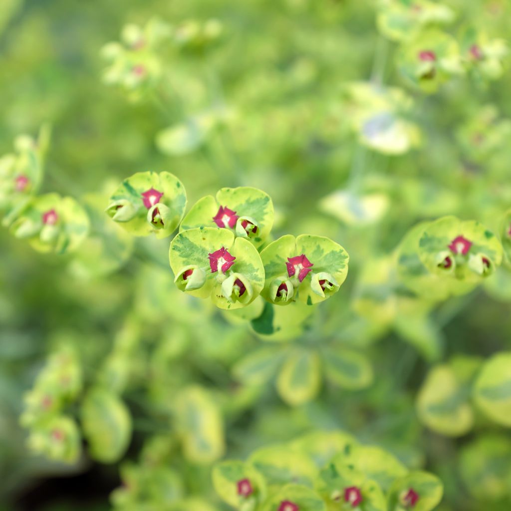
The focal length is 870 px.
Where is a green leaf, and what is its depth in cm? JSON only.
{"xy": [106, 425], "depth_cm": 25.5}
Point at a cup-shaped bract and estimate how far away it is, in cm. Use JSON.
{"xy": [234, 213], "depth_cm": 18.1}
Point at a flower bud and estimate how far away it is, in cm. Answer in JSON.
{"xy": [190, 278], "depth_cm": 17.2}
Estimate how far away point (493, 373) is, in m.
0.228
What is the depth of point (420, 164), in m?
0.337
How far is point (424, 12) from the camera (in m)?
0.233
